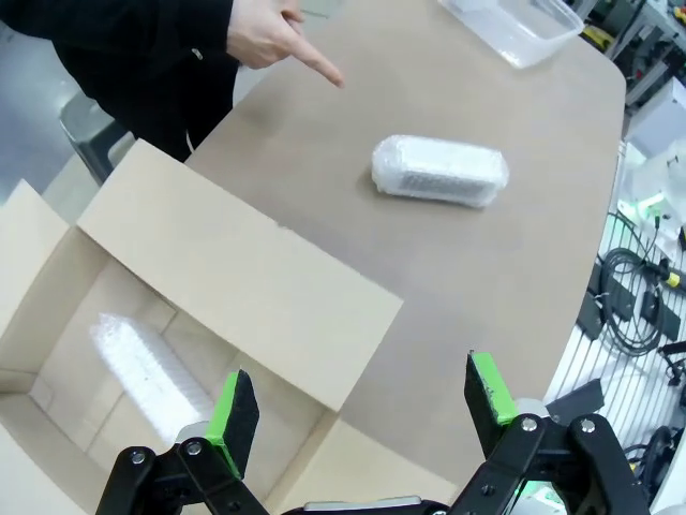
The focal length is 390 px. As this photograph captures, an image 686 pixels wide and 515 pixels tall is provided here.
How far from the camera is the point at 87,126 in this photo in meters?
1.042

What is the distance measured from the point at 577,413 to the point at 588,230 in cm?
33.6

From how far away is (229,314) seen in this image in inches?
13.74

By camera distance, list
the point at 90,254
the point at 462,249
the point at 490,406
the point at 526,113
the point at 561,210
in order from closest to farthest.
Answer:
the point at 490,406 → the point at 90,254 → the point at 462,249 → the point at 561,210 → the point at 526,113

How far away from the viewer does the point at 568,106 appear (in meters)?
0.610

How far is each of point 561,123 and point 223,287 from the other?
0.626m

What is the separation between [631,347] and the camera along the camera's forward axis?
2.020 ft

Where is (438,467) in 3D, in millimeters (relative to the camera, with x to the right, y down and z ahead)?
(122, 257, 429)

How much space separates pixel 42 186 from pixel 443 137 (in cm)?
178.7

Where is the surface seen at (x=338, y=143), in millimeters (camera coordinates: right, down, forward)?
(-5, -168, 531)

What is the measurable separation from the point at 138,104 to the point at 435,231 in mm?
588

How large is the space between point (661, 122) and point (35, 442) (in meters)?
2.734

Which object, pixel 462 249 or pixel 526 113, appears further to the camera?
pixel 526 113

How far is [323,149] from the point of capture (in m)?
0.526

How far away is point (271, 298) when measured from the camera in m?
0.356

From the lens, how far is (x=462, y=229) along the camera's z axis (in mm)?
515

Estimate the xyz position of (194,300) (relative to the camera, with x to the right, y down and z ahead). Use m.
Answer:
(-0.140, 0.037, 0.349)

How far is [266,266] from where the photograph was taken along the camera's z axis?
36.3 cm

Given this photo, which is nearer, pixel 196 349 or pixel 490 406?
pixel 490 406

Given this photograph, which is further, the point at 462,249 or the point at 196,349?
the point at 462,249

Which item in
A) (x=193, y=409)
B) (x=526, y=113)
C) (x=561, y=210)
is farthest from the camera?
(x=526, y=113)

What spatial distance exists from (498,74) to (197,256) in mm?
596

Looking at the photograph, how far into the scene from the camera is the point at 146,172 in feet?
1.232
